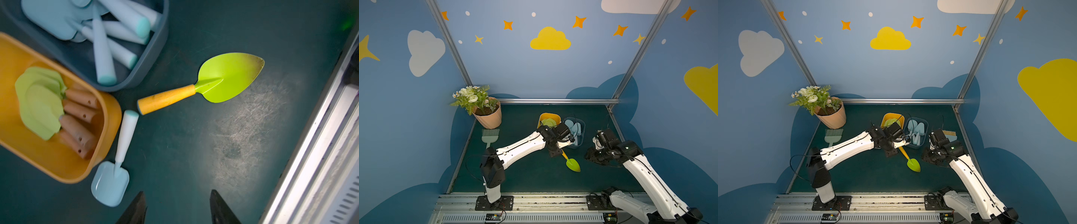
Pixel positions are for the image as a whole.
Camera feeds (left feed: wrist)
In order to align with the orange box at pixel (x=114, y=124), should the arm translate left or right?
The orange box at pixel (x=114, y=124)? left.
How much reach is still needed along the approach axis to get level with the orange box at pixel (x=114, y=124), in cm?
Close to 12.2 centimeters.
